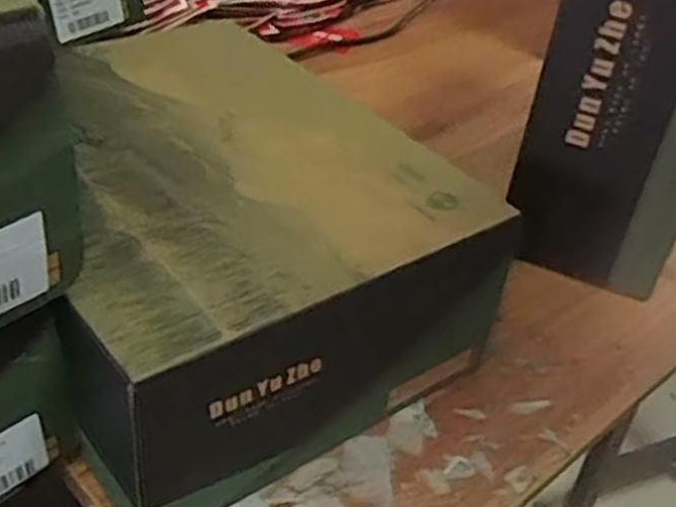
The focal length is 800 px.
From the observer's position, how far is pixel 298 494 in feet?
1.50

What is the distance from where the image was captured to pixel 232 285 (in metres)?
0.40

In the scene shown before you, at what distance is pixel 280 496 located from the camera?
17.84 inches

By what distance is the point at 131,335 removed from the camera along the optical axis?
0.36 metres

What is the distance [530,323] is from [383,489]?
192mm

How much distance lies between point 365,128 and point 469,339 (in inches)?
6.07

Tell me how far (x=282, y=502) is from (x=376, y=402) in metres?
0.08

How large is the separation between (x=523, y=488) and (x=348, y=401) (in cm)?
12.3

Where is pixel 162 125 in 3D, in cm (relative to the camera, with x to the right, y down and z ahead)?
(-11.1, -8.1, 51.4)

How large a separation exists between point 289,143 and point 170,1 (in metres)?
0.42

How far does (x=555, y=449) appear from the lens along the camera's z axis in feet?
1.64

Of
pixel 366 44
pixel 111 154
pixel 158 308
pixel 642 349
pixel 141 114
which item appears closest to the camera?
pixel 158 308

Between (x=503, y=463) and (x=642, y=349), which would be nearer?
(x=503, y=463)

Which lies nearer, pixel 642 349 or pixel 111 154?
pixel 111 154

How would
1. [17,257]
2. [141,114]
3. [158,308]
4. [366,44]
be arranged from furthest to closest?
[366,44] > [141,114] > [158,308] > [17,257]

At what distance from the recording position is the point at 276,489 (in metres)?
0.46

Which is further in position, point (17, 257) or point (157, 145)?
point (157, 145)

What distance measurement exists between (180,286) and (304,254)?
0.07 meters

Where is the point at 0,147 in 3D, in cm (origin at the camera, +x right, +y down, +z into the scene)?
(-12.1, -3.8, 29.1)

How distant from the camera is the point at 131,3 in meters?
0.78

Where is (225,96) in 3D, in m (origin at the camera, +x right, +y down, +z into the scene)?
(-0.076, -0.106, 0.550)

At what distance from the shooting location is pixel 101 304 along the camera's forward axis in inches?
14.74

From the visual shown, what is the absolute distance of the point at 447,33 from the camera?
40.82 inches
